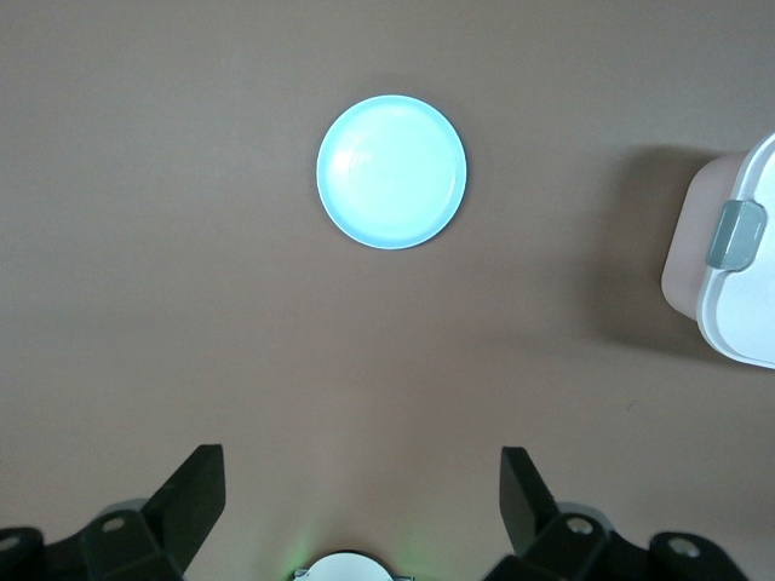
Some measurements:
- For a 40 centimeters opening, is the blue plate at pixel 391,160 narrow enough? Write 1 for yes and 0 for no.
- 1
- what is distance of the blue plate at pixel 391,160 to the camera
I need it in cm.
- 58.5 centimeters
